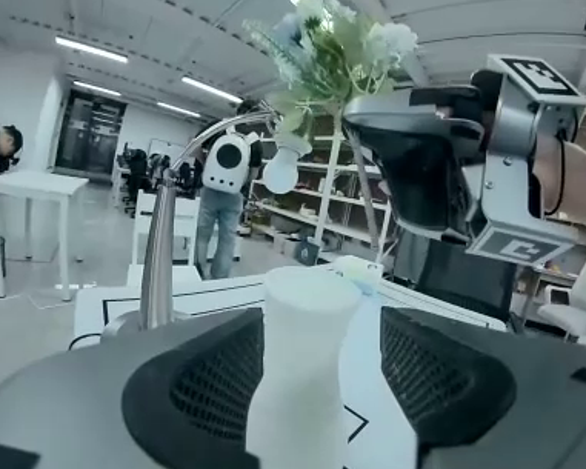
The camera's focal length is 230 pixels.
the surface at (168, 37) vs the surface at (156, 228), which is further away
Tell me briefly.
Looks like the surface at (168, 37).
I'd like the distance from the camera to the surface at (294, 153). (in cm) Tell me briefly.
Somewhere near 29.6 centimeters.
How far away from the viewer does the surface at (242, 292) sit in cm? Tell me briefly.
Close to 54.4 centimeters.
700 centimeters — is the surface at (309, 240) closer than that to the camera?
yes
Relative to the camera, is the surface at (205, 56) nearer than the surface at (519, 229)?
no
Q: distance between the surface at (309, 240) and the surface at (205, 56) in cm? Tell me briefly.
Straight line: 339.8 centimeters.
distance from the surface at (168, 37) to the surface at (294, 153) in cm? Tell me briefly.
Straight line: 401.2 centimeters.
